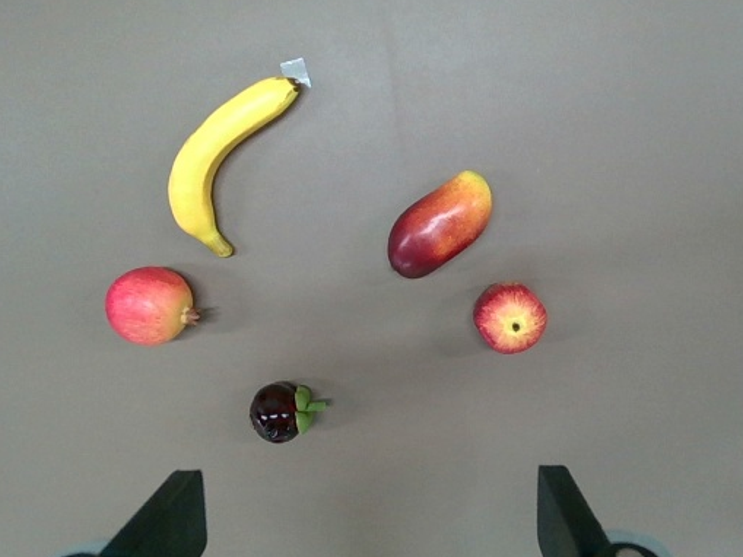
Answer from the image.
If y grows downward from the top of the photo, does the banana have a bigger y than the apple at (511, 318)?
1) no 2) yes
1

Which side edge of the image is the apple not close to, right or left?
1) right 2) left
2

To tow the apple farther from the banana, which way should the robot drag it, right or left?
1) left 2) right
2

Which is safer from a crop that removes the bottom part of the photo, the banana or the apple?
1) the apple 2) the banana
2

